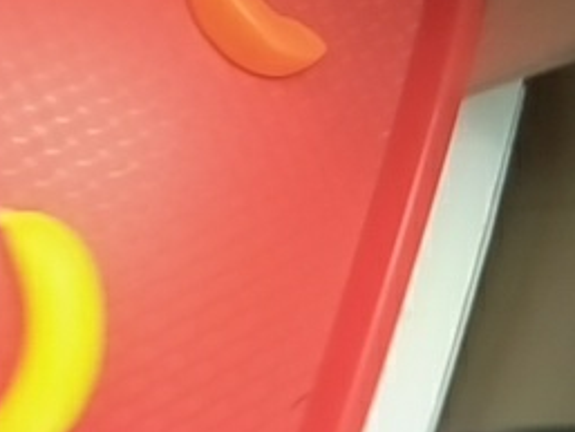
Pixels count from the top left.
- Where in the image do you see a banana, and how far from the camera (in cm)?
- (x=39, y=345), 23 centimeters
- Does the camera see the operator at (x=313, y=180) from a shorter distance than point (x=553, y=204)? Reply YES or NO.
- I can't see the operator here.
- Need depth of point (x=209, y=97) from the camera.
- I'd say 28 centimeters.
- Need the closer of point (x=50, y=231) and point (x=368, y=263) to the camera.
- That's point (x=50, y=231).
